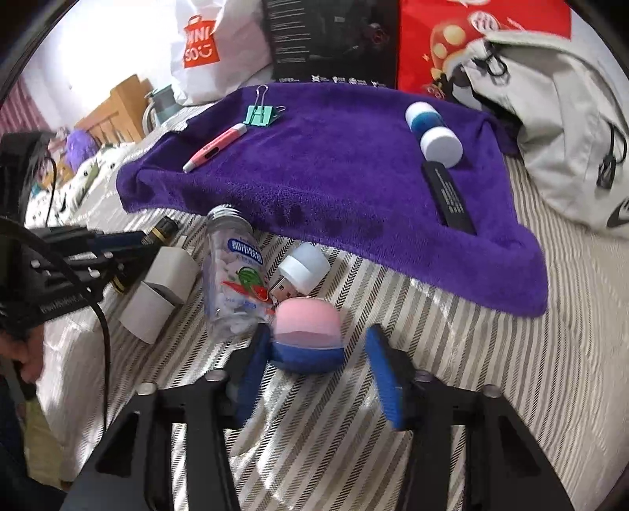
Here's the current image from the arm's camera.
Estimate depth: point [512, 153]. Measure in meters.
0.190 metres
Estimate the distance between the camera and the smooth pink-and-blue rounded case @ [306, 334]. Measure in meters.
0.109 metres
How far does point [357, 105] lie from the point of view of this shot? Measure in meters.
0.235 metres
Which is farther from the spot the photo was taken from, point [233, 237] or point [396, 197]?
Point [396, 197]
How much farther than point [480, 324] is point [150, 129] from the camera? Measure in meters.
0.280 metres
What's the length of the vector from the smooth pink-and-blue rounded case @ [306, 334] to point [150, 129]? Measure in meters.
0.602 metres
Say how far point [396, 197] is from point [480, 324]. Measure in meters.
0.105 metres
